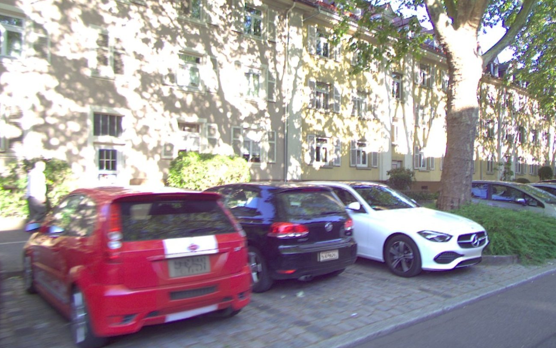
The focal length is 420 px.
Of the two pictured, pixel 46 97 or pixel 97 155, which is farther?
pixel 97 155

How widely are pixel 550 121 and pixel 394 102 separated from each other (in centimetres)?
2797

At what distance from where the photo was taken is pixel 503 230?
26.3ft

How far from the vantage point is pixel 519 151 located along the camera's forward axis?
40.2 m

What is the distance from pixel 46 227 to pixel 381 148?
2365cm

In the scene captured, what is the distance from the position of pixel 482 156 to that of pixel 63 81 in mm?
32095

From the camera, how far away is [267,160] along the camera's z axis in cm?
2091

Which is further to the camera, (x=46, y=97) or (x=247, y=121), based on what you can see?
(x=247, y=121)

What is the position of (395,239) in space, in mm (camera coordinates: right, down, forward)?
(1897, 1018, 6796)

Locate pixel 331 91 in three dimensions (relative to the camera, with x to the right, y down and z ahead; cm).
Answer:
(308, -454, 2420)

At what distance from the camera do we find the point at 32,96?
1472 cm

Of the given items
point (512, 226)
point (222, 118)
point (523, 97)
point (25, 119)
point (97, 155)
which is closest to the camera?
point (512, 226)

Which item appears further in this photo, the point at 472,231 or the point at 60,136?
the point at 60,136

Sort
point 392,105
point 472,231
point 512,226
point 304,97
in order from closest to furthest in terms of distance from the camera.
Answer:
point 472,231, point 512,226, point 304,97, point 392,105

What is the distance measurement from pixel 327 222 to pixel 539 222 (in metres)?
5.55

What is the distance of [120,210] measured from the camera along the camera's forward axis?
3.93 m

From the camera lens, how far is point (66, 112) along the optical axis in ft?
50.4

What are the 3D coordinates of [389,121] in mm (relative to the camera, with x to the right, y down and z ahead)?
(7230, -3233, 27227)

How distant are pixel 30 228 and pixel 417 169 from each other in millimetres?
27501

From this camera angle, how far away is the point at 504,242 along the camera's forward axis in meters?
7.79

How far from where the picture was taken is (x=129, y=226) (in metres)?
3.72

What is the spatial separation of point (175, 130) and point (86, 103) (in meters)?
3.54

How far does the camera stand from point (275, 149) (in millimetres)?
21131
